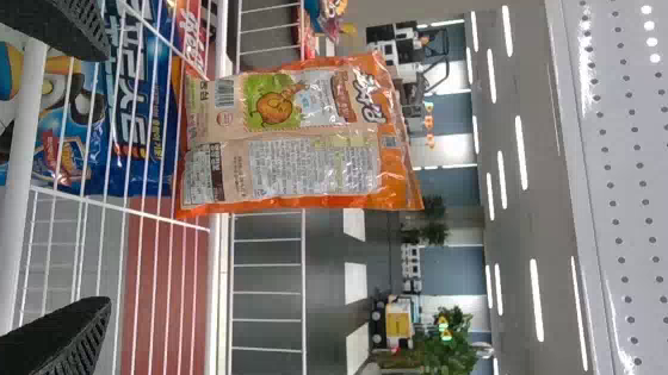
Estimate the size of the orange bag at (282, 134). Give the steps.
Real size ≈ 20.4 cm
Opposite edges: (188, 138), (406, 131)
Size in the image = √((406 − 188)² + (138 − 131)²) = 218 px
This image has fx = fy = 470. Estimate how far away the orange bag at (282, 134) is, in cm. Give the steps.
Distance = focal length × real size ÷ size in the image = 470 × 20.4 ÷ 218 = 44.0 cm
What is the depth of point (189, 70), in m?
0.47
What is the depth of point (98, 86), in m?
0.44
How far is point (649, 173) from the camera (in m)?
0.39
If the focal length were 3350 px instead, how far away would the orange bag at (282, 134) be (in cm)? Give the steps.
Distance = focal length × real size ÷ size in the image = 3350 × 20.4 ÷ 218 = 313.5 cm
